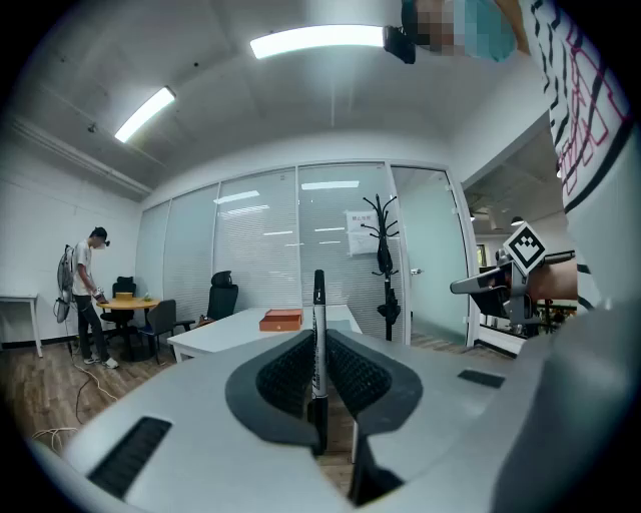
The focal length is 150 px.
Operator: What depth would a depth sensor at the camera report for the pen seen at x=317, y=301?
Robot: 12cm
Operator: Work out how far the spot at pixel x=451, y=254 is from the camera's viewpoint.
Robot: 154cm
Operator: Looking at this photo, what's the depth of the spot at pixel x=177, y=275?
Robot: 169cm
Operator: Could you estimate how far the spot at pixel x=219, y=224 is from the camera?
Robot: 171cm
Operator: I need the actual distance from the spot at pixel x=177, y=275 to the pen seen at x=317, y=301, not the on-screen one.
Robot: 257cm
Operator: Compute the depth of the spot at pixel x=347, y=215 in camera coordinates.
Robot: 159cm
Operator: Give me the depth of the spot at pixel x=197, y=312.
Robot: 161cm
Operator: How much distance separates the camera from the spot at pixel x=239, y=152?
Robot: 183cm
